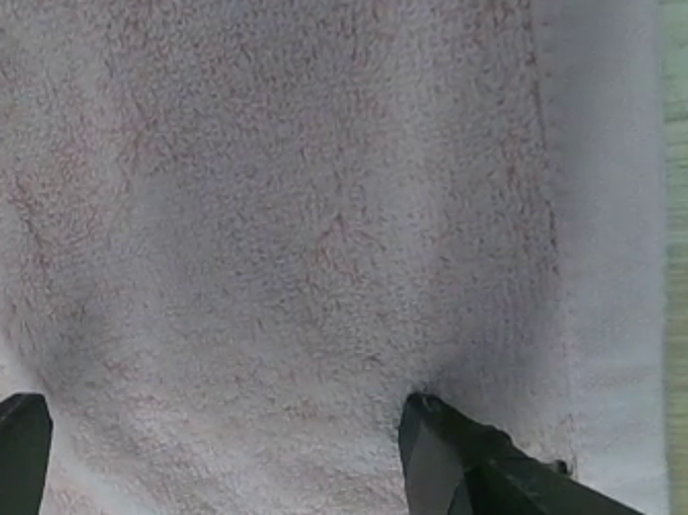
The distance from the gripper fingertips to the towel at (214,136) is what? 2.0 inches
